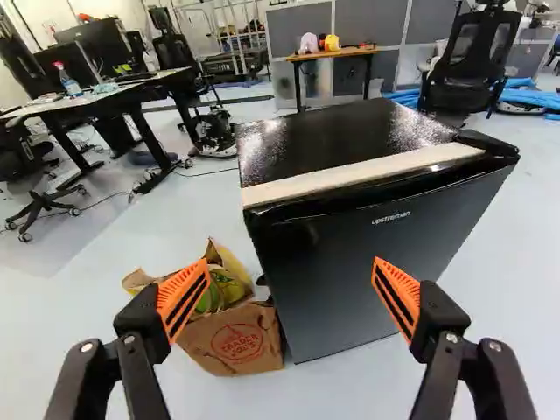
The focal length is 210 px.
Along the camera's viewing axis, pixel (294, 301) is 0.46m out.
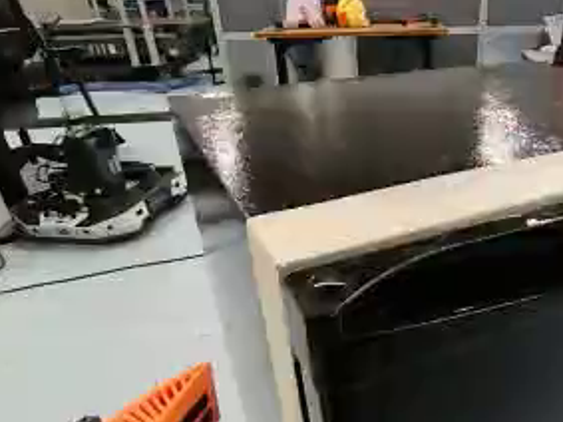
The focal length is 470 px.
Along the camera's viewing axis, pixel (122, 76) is 5.22m out.
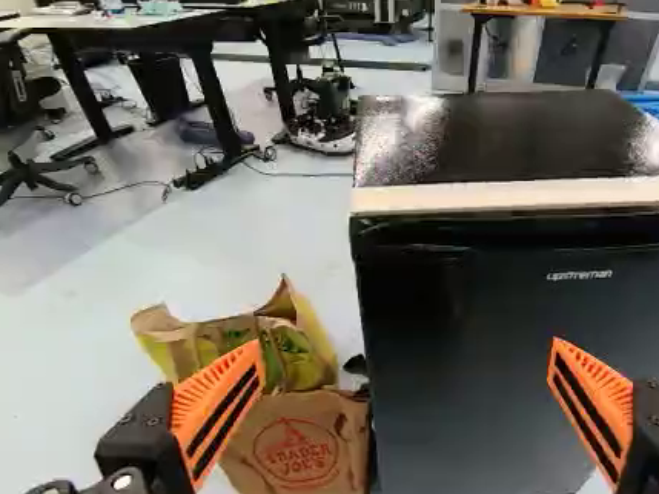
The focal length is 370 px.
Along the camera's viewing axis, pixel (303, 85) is 2.91m out.
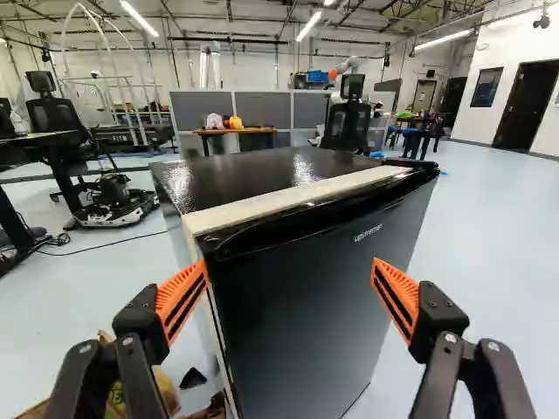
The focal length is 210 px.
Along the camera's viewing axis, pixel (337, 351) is 0.41m out.
